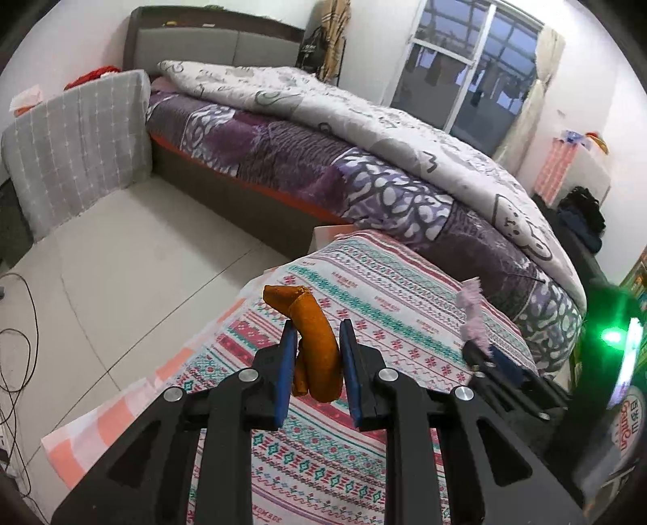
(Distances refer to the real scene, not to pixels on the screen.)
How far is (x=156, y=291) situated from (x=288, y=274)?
444mm

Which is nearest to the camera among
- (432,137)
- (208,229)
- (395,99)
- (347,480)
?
(347,480)

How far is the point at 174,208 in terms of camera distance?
78.9 cm

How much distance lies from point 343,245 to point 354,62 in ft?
8.321

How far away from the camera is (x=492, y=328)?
0.372 meters

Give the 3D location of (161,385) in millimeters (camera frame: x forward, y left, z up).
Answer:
(205, 167, -125)

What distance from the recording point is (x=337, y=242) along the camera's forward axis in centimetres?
44.4

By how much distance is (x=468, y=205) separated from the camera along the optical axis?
48.8cm

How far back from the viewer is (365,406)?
0.215ft

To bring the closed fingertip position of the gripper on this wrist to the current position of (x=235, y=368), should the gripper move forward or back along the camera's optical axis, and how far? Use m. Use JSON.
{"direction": "forward", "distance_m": 0.115}

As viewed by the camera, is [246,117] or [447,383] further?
[246,117]

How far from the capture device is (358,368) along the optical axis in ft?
0.266

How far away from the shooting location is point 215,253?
705 millimetres

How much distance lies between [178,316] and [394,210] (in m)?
0.556

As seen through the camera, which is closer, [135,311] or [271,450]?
[271,450]

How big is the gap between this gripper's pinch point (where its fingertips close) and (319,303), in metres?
0.205

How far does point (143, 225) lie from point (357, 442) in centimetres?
87.1

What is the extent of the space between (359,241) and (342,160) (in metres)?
0.208

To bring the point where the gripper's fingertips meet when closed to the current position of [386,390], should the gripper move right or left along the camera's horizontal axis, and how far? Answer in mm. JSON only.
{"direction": "right", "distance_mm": 22}

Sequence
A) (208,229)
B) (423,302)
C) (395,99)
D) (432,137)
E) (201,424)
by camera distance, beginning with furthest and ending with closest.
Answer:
(395,99)
(432,137)
(208,229)
(423,302)
(201,424)

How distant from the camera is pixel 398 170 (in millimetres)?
540

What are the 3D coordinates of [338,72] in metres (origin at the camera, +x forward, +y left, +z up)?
(1.985, -0.204, 2.018)

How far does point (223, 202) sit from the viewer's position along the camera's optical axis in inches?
30.06

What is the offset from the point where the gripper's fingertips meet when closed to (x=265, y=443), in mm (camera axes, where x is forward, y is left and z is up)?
(67, 52, -139)

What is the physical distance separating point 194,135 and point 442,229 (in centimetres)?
75.5

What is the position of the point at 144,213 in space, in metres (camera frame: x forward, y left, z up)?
(0.731, 0.636, 0.198)
